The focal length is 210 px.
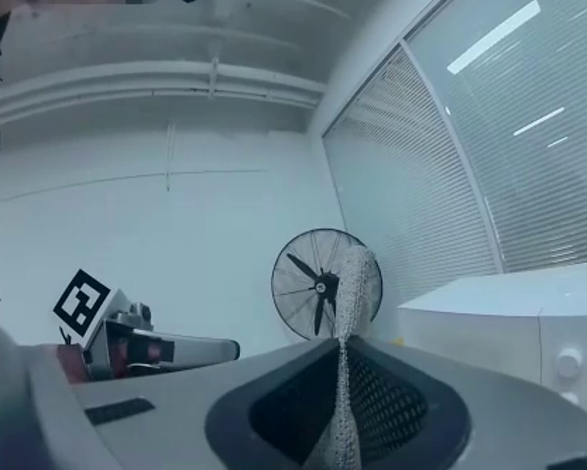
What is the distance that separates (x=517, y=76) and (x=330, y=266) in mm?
1424

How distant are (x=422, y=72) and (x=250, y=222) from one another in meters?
1.565

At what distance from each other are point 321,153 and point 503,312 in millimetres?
1968

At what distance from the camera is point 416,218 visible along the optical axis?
108.5 cm

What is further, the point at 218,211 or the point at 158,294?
the point at 218,211

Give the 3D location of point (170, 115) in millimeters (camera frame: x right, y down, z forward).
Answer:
(-1194, -1092, 1791)

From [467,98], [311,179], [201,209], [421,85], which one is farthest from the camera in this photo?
[311,179]

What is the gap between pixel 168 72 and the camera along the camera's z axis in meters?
1.308

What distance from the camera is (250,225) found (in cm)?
172.8

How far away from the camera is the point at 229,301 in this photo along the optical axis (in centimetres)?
153.1

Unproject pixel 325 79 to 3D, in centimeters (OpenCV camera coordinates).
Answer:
(23.8, -147.1, 174.8)

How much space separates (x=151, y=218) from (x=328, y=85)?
6.087ft

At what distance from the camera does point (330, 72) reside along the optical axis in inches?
65.39

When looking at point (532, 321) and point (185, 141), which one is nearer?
point (532, 321)

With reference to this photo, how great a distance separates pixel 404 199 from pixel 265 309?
124.4 centimetres

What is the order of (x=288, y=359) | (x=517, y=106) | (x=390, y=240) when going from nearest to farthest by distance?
(x=288, y=359)
(x=517, y=106)
(x=390, y=240)

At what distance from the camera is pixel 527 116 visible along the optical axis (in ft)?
1.480

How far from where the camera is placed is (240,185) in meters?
1.798

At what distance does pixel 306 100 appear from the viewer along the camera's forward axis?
185.9 centimetres

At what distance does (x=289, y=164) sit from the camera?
1979 millimetres

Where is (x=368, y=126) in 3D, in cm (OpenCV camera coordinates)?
(51.0, -78.3, 135.3)

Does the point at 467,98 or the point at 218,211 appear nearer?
the point at 467,98

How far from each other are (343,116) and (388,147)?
0.612 meters
